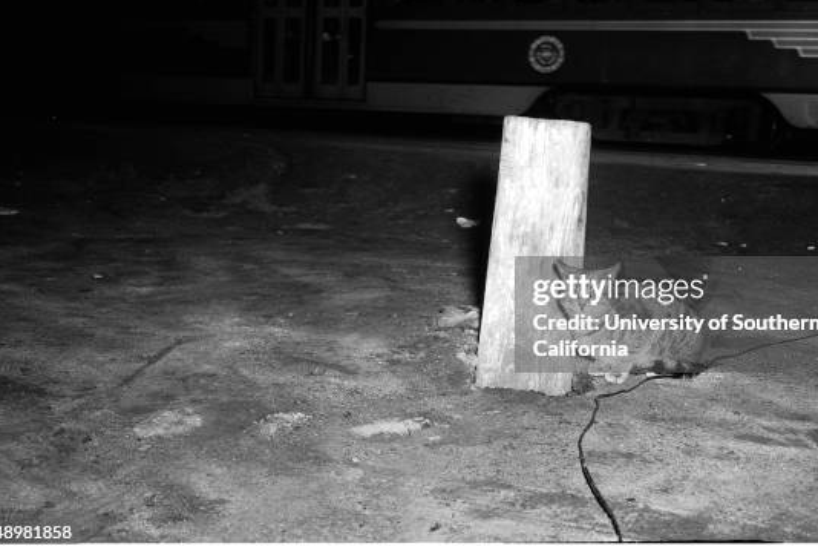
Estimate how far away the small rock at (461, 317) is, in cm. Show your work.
Edge pixels: (437, 316), (479, 317)
True size ≈ 19.5 cm
Size in pixels = √((479 − 437)² + (317 − 316)²) = 42 px
Focal length ≈ 850 px
Distance = focal length × true size ÷ size in pixels = 850 × 19.5 ÷ 42 = 394.6 cm
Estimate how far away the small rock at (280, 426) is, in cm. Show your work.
Edge pixels: (258, 434), (309, 415)
True size ≈ 16.9 cm
Size in pixels = √((309 − 258)² + (434 − 415)²) = 54 px
Distance = focal length × true size ÷ size in pixels = 850 × 16.9 ÷ 54 = 266.0 cm
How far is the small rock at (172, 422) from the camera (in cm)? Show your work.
Edge pixels: (132, 430), (202, 417)
True size ≈ 22.1 cm
Size in pixels = √((202 − 132)² + (430 − 417)²) = 71 px
Distance = focal length × true size ÷ size in pixels = 850 × 22.1 ÷ 71 = 264.6 cm
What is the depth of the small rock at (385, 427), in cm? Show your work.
Edge pixels: (350, 431), (428, 425)
True size ≈ 24.7 cm
Size in pixels = √((428 − 350)² + (431 − 425)²) = 78 px
Distance = focal length × true size ÷ size in pixels = 850 × 24.7 ÷ 78 = 269.2 cm
